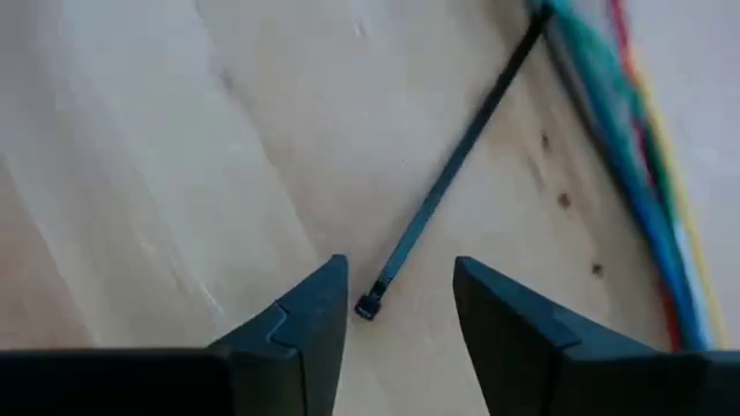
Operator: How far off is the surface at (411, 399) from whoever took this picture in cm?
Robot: about 13.3 centimeters
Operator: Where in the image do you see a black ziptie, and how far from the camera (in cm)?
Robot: (451, 173), 13.0 centimeters
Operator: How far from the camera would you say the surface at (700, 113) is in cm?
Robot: about 12.6 centimeters
